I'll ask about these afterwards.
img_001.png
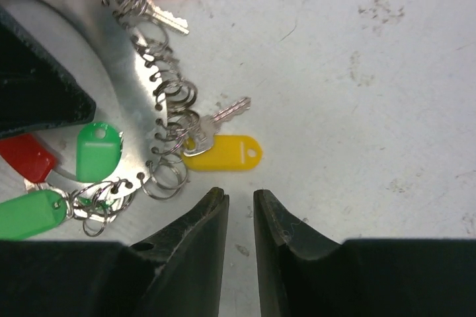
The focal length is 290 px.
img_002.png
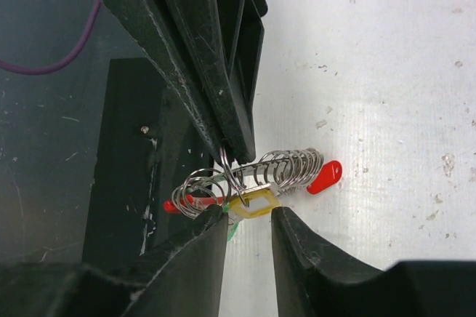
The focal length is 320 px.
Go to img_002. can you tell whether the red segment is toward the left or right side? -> right
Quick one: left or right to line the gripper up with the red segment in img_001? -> left
